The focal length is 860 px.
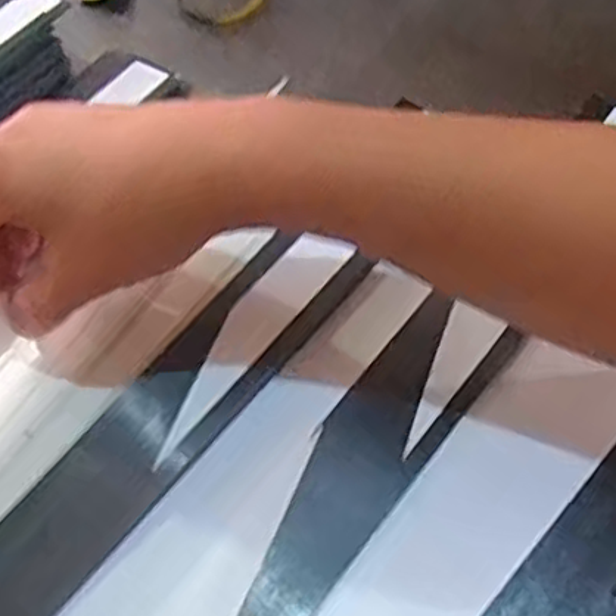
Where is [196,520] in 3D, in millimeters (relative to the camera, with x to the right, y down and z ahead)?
(-40, 76, 306)

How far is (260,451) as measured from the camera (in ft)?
1.048

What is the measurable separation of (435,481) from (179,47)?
0.272 metres

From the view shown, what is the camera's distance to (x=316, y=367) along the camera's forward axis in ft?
1.109

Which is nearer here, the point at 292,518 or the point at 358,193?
the point at 358,193

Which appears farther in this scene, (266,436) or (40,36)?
(40,36)

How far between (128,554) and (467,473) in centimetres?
12.5

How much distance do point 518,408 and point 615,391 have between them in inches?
1.40

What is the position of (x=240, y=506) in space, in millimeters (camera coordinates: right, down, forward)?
(-24, 71, 309)

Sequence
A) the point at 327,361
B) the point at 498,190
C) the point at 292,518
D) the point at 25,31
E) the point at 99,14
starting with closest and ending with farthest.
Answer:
the point at 498,190, the point at 292,518, the point at 327,361, the point at 25,31, the point at 99,14

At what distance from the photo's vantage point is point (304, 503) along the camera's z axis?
311 millimetres

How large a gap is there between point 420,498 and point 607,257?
4.40 inches

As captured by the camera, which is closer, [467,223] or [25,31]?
[467,223]

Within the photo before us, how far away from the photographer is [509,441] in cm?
31.7

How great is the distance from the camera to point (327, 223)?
26.8cm

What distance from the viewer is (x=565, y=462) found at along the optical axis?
31.0cm

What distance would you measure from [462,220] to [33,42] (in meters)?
0.268

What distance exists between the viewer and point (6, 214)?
0.937ft

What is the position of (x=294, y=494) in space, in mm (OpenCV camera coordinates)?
(-5, 68, 312)

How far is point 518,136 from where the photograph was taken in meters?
0.261

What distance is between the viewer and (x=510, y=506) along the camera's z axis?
1.007ft

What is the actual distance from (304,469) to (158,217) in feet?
0.363

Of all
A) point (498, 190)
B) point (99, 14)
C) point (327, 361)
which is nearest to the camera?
point (498, 190)
